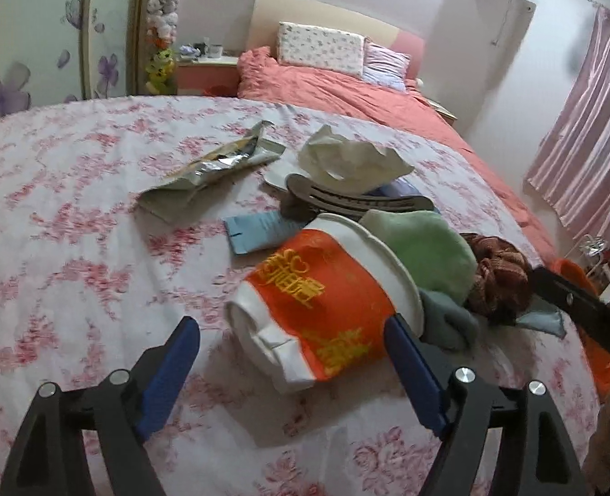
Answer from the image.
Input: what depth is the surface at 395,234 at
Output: 16.0 cm.
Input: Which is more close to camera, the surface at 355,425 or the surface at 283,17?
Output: The surface at 355,425.
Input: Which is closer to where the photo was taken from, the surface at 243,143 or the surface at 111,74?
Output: The surface at 243,143.
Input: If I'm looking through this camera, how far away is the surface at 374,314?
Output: 13.2 cm.
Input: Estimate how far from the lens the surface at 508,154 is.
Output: 228.0 cm.
